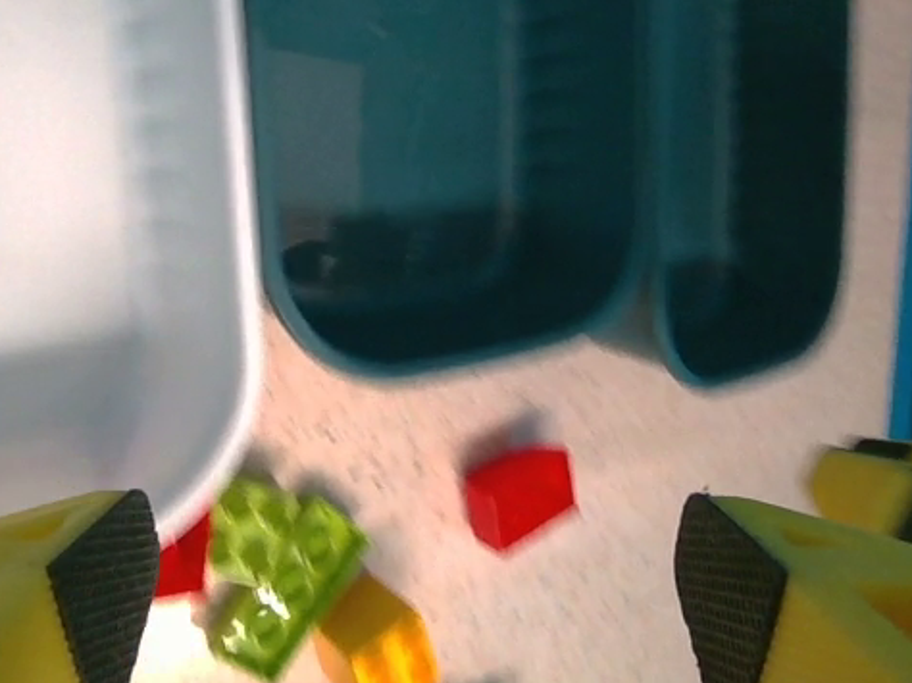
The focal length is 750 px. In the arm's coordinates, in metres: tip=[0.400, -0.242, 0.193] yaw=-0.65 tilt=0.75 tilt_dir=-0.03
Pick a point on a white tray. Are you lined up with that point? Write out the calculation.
White tray: pixel (27, 316)
Where the gripper would land if lowered straight down: (82, 334)
Error right in the picture ≈ -0.015 m
Error up in the picture ≈ 0.007 m
Picture right, in the arm's axes = (cos(yaw), sin(yaw)) = (cos(-0.65), sin(-0.65)) = (0.796, -0.605)
Picture up, in the arm's axes = (-sin(yaw), cos(yaw)) = (0.605, 0.796)
Move = error right * picture right + error up * picture up = -0.015 * (0.796, -0.605) + 0.007 * (0.605, 0.796) = (-0.008, 0.015) m
Target = tip + move = (0.400, -0.242) + (-0.008, 0.015) = (0.392, -0.227) m
Length of the move = sqrt((-0.008)^2 + 0.015^2) = 0.017 m
Lined up (within 0.02 m)? 0.017 < 0.02, so yes
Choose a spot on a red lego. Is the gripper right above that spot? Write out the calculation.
Red lego: pixel (518, 489)
Where the gripper would land if lowered straight down: (82, 334)
Error right in the picture ≈ 0.170 m
Error up in the picture ≈ -0.082 m
Picture right, in the arm's axes = (cos(yaw), sin(yaw)) = (cos(-0.65), sin(-0.65)) = (0.796, -0.605)
Picture up, in the arm's axes = (-sin(yaw), cos(yaw)) = (0.605, 0.796)
Move = error right * picture right + error up * picture up = 0.170 * (0.796, -0.605) + (-0.082) * (0.605, 0.796) = (0.086, -0.168) m
Target = tip + move = (0.400, -0.242) + (0.086, -0.168) = (0.486, -0.410) m
Length of the move = sqrt(0.086^2 + (-0.168)^2) = 0.189 m
Lined up (within 0.02 m)? 0.189 >= 0.02, so no
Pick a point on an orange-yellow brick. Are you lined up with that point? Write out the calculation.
Orange-yellow brick: pixel (374, 647)
Where the gripper would land if lowered straight down: (82, 334)
Error right in the picture ≈ 0.088 m
Error up in the picture ≈ -0.118 m
Picture right, in the arm's axes = (cos(yaw), sin(yaw)) = (cos(-0.65), sin(-0.65)) = (0.796, -0.605)
Picture up, in the arm's axes = (-sin(yaw), cos(yaw)) = (0.605, 0.796)
Move = error right * picture right + error up * picture up = 0.088 * (0.796, -0.605) + (-0.118) * (0.605, 0.796) = (-0.001, -0.147) m
Target = tip + move = (0.400, -0.242) + (-0.001, -0.147) = (0.399, -0.389) m
Length of the move = sqrt((-0.001)^2 + (-0.147)^2) = 0.147 m
Lined up (within 0.02 m)? 0.147 >= 0.02, so no
